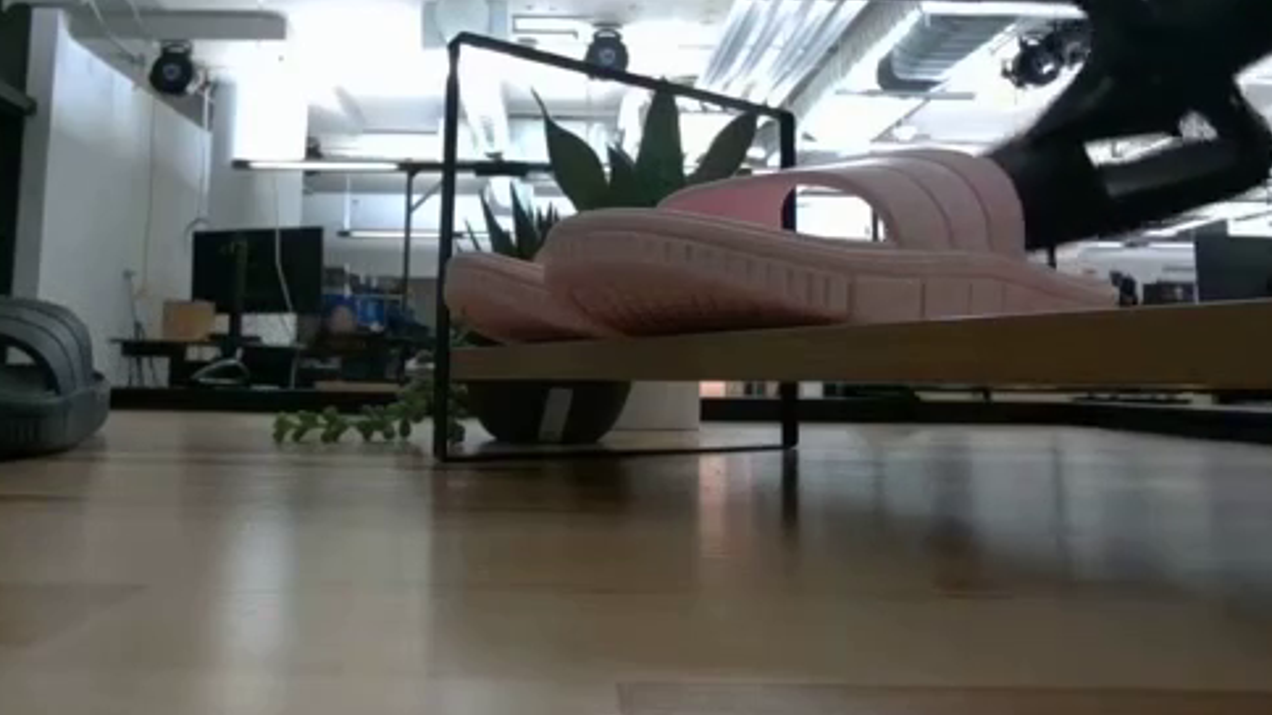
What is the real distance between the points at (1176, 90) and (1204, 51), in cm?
4.2
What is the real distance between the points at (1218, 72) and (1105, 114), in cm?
6.1
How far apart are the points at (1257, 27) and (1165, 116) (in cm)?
6.3
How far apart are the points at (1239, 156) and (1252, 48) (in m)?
0.072
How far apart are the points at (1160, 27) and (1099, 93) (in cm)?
4.4
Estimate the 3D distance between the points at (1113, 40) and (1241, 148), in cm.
10.0
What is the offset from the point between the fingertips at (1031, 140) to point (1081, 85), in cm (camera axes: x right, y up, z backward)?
1.4, 2.9, 3.1
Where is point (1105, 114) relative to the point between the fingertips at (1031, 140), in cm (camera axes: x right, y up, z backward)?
2.6, 1.0, 3.5
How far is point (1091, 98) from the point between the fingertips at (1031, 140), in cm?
5.6
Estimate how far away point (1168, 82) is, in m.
0.506
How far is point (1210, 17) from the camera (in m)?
0.465
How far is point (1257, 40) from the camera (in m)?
0.460
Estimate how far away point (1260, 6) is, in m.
0.451
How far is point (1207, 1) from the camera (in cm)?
46.7
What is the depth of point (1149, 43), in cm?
48.0
